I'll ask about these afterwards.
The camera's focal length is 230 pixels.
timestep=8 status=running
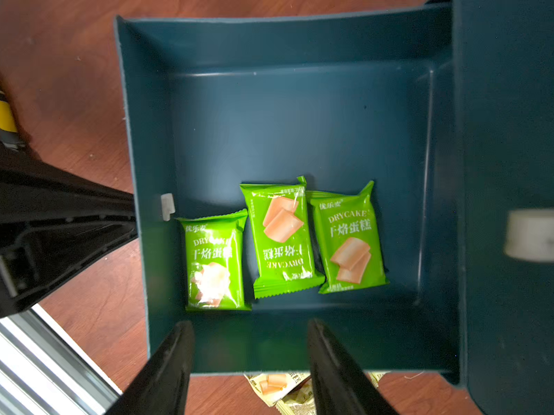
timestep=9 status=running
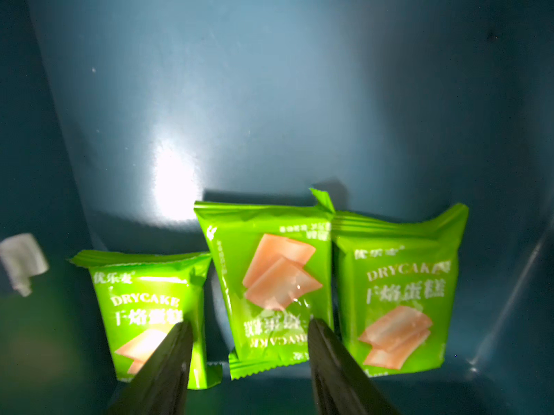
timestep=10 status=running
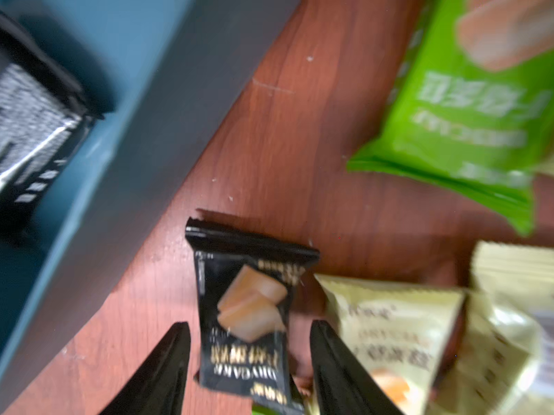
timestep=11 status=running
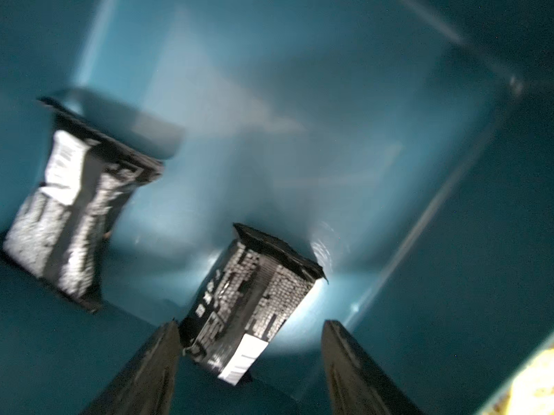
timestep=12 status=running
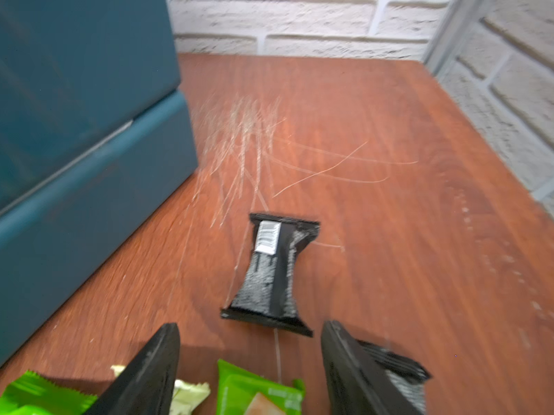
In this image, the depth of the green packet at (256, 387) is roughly 114mm.
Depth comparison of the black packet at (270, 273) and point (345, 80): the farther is point (345, 80).
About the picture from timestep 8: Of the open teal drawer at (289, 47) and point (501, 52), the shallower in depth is point (501, 52).
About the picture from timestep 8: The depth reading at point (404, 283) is 208mm.
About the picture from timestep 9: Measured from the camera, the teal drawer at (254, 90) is 86mm away.
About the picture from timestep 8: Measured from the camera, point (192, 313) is 177mm away.
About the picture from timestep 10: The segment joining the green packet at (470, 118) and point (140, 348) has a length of 165mm.
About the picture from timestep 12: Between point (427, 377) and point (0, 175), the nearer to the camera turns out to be point (0, 175).
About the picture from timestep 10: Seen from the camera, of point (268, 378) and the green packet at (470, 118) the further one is point (268, 378).
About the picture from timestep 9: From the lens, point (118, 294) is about 84mm away.
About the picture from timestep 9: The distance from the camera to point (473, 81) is 97mm.
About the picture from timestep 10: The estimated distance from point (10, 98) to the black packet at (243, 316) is 108mm.
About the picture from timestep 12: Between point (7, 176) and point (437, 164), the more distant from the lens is point (437, 164).
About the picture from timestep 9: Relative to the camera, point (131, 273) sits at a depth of 83mm.
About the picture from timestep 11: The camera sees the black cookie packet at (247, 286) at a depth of 111mm.
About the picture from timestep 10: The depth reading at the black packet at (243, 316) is 92mm.
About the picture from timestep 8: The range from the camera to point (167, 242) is 154mm.
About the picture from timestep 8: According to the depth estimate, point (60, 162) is 210mm from the camera.
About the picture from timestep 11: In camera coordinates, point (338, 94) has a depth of 113mm.
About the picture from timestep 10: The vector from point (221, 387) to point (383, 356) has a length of 69mm.
